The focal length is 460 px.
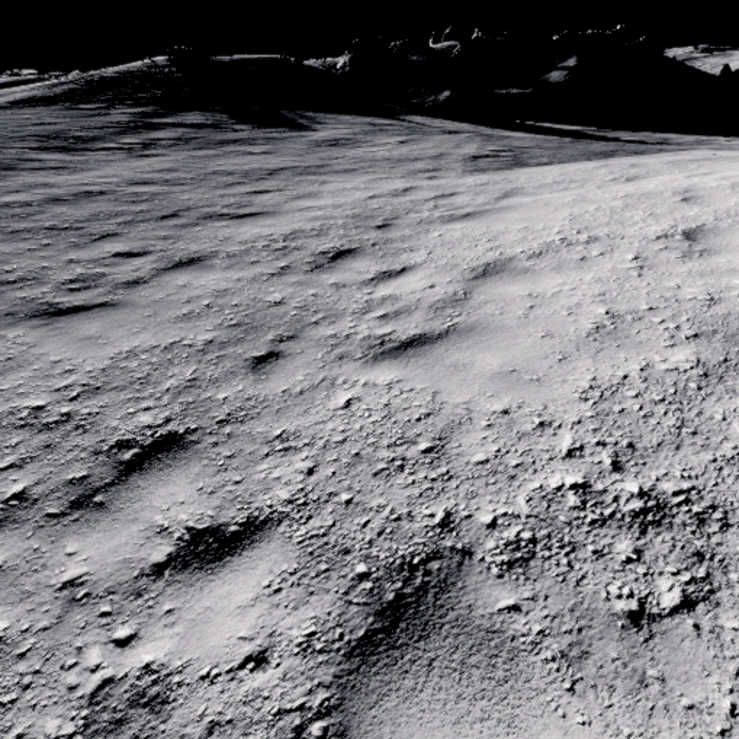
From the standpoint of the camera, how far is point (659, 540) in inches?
89.6

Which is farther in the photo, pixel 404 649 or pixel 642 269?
pixel 642 269

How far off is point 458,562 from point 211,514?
1.51 meters

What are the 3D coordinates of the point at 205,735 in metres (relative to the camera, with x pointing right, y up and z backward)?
(-0.66, -1.48, -1.81)

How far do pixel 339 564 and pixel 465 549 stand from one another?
2.17 feet

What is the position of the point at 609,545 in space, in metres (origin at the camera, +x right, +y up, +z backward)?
(1.18, -0.87, -2.29)

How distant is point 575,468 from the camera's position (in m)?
2.73

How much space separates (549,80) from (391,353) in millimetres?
78819

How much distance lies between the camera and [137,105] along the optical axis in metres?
20.0

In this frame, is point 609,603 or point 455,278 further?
point 455,278

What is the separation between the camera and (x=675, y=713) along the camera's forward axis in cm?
168

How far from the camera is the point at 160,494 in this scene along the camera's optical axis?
297 cm

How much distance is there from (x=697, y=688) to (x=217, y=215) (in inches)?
357

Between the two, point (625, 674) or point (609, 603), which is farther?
point (609, 603)

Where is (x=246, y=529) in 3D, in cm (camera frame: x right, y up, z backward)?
(-73, -95, -269)

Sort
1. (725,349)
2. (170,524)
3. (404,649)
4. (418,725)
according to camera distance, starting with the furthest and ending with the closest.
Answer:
(725,349) → (170,524) → (404,649) → (418,725)

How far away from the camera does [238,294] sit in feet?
18.3

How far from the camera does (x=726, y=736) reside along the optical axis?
5.26 ft

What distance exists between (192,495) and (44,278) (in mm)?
5023

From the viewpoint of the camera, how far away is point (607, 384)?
332cm

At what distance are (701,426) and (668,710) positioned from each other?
1741 mm

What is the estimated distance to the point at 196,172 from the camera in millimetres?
11894

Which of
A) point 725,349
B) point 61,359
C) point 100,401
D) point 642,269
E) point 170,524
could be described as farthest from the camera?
point 642,269
